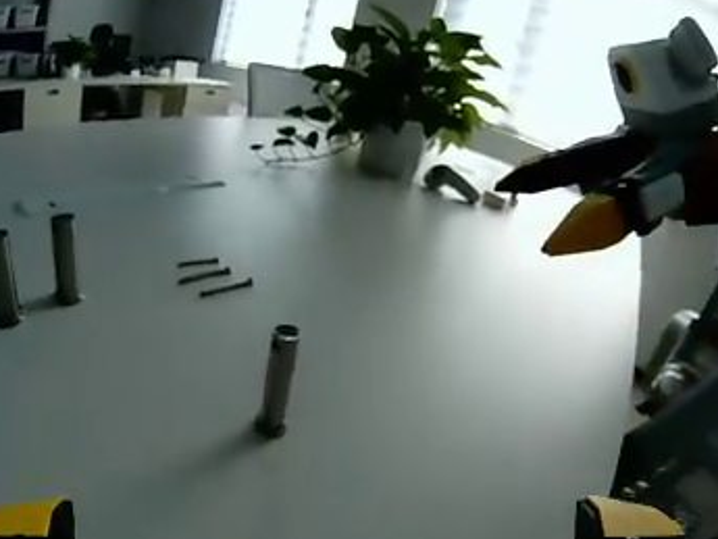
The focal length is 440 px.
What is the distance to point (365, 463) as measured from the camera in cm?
22.2

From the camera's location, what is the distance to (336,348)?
31.4cm

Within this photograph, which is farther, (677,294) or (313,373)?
(677,294)

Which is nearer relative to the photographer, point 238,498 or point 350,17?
point 238,498

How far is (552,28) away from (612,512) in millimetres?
2665

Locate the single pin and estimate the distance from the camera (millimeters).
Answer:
[279,381], 208 millimeters

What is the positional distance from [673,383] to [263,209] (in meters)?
1.174

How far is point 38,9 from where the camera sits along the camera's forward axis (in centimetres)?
317.3

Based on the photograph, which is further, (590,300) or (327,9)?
(327,9)

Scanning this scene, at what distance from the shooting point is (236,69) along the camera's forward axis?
367.2cm

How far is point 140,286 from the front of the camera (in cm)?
32.0

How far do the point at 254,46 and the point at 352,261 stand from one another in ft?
12.347

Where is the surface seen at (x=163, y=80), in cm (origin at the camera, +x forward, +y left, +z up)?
(284.3, 141.9, 146.3)

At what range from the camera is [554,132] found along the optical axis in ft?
7.247

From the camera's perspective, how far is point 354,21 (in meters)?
2.732

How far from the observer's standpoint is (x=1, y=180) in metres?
0.465

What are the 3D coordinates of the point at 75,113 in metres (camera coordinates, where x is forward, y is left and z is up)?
(2.264, 1.772, 1.060)

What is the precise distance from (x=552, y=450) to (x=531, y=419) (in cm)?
3.2
